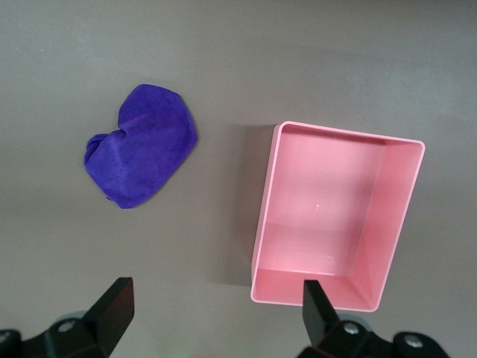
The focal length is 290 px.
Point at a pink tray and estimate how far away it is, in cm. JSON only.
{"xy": [338, 190], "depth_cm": 57.3}
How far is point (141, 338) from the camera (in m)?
0.640
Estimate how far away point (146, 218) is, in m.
0.573
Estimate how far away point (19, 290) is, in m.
0.597
